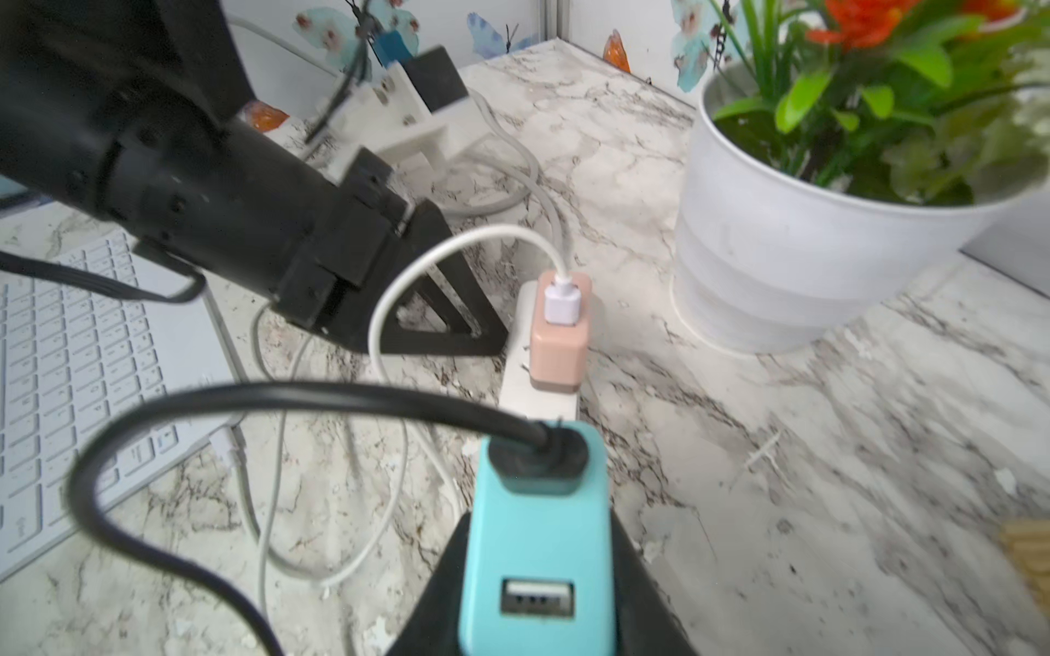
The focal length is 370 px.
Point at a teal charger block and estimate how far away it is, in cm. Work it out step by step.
Position in the image: (541, 540)
Edges: (468, 538), (611, 538)
Size in the image = 611 - 468 = 143 px
Physical size ≈ 2.6 cm
Distance = focal length · physical size / size in the image = 370 · 2.6 / 143 = 6.7 cm
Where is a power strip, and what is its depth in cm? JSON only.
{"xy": [523, 399], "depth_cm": 18.9}
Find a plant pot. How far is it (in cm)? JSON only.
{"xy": [793, 253], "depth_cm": 15.3}
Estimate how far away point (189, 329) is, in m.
0.253
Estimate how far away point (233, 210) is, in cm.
12.3
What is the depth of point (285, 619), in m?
0.164
